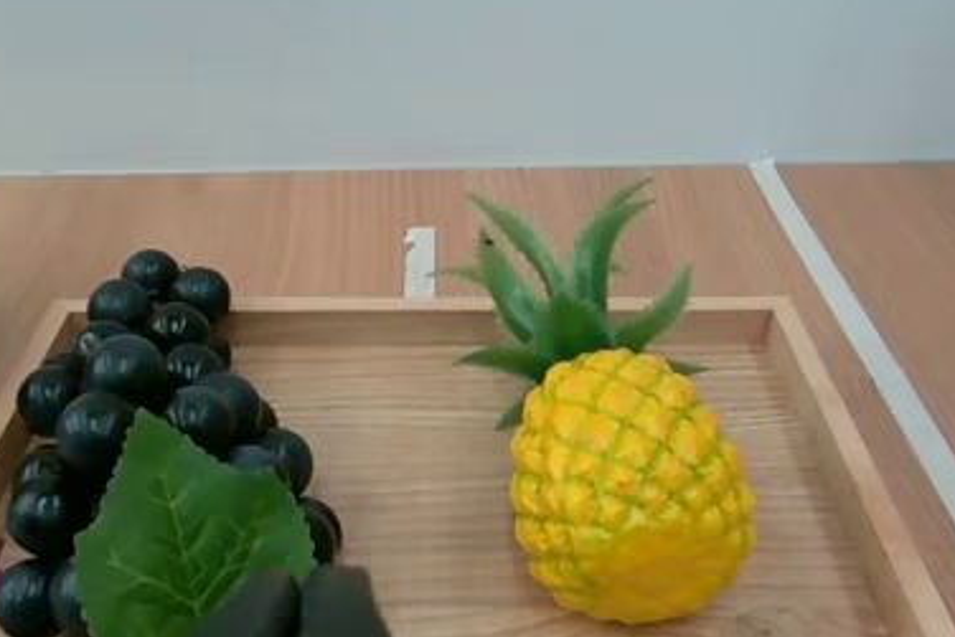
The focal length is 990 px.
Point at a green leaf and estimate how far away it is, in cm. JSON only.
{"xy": [189, 524], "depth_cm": 22.3}
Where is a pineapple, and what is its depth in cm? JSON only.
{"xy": [633, 503], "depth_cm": 21.8}
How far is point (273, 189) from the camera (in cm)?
46.8
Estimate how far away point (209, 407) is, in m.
0.249
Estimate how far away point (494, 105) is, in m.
0.463
